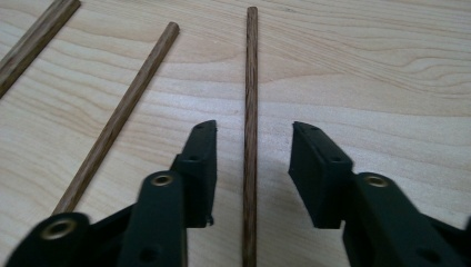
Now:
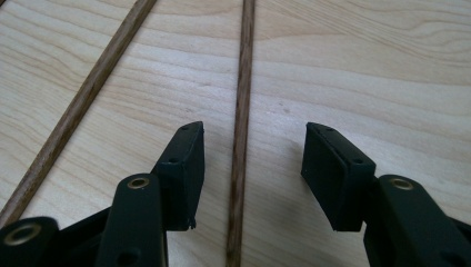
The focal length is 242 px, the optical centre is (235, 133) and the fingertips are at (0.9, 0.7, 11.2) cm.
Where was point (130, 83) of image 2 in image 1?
[145, 128]
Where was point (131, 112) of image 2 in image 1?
[146, 156]
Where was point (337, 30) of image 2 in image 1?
[335, 70]
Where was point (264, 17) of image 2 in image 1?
[267, 61]
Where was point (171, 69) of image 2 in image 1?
[183, 113]
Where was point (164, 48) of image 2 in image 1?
[176, 94]
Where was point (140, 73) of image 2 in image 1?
[154, 118]
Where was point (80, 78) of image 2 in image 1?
[99, 125]
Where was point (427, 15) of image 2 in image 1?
[418, 52]
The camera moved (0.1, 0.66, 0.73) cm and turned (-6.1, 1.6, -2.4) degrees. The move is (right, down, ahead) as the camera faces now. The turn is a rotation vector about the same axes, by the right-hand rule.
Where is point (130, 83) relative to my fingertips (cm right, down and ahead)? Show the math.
Same point in image 1: (145, 128)
Lens distortion: small
Corrected for the turn = (145, 128) rotated by (6.1, -1.6, 2.4) degrees = (137, 98)
Disparity in y = 98 - 83 = 15 px
Pixels from centre = 98 - 133 = -35 px
Depth = (focal length · move down - pixels from centre · move ahead) / disparity = (242 · 0.66 - (-35) · 0.73) / 15 = (159.72 - (-25.55)) / 15 = 185.27 / 15 = 12.4 cm
Right of the camera = (x - centre x) · depth / focal length = (130 - 235) · 12.4 / 242 = -5.4 cm
Down from the camera = (y - centre y) · depth / focal length = (83 - 133) · 12.4 / 242 = -2.6 cm
From the fingertips = (right, down, depth) - fingertips = (-5.4, -2.6, 12.4) - (0.9, 0.7, 11.2) = (-6.3, -3.3, 1.2) cm
If I closed now, would that point be between the fingertips? no
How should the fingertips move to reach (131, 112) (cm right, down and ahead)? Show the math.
Same point in image 1: (146, 156)
Lens distortion: small
Corrected for the turn = (146, 156) rotated by (6.1, -1.6, 2.4) degrees = (138, 126)
Disparity in y = 126 - 112 = 14 px
Pixels from centre = 126 - 133 = -7 px
Depth = (focal length · move down - pixels from centre · move ahead) / disparity = (242 · 0.66 - (-7) · 0.73) / 14 = (159.72 - (-5.11)) / 14 = 164.83 / 14 = 11.8 cm
Right of the camera = (x - centre x) · depth / focal length = (131 - 235) · 11.8 / 242 = -5.1 cm
Down from the camera = (y - centre y) · depth / focal length = (112 - 133) · 11.8 / 242 = -1.0 cm
From the fingertips = (right, down, depth) - fingertips = (-5.1, -1.0, 11.8) - (0.9, 0.7, 11.2) = (-6.0, -1.7, 0.6) cm
If I closed now, would that point be between the fingertips? no
